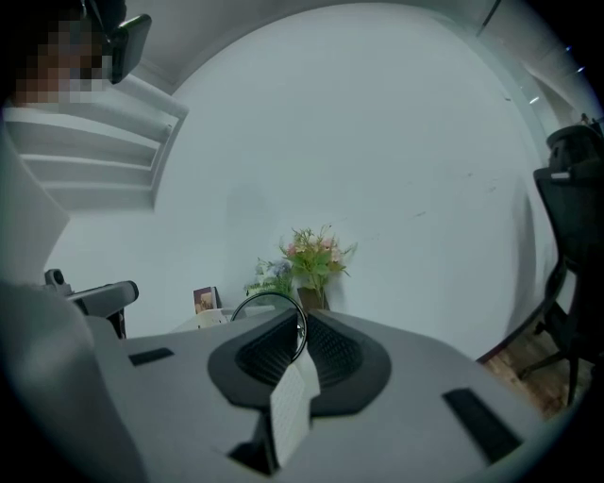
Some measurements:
Is it the case that the surface at 410,216 is closer to the camera than the surface at 252,253?
Answer:
yes
I'd like the distance from the camera to the surface at 364,220.
Answer:
around 41 cm
How much more distant from the viewpoint is the surface at 262,121 than the surface at 424,247?
Answer:
around 9 cm
What's the camera depth reading for the surface at 371,316?
Answer:
around 42 cm
Tell me the distance from the camera to the surface at 412,210.
Answer:
around 37 cm
what's the real distance the surface at 424,247 to the surface at 262,121
Answer:
around 74 cm
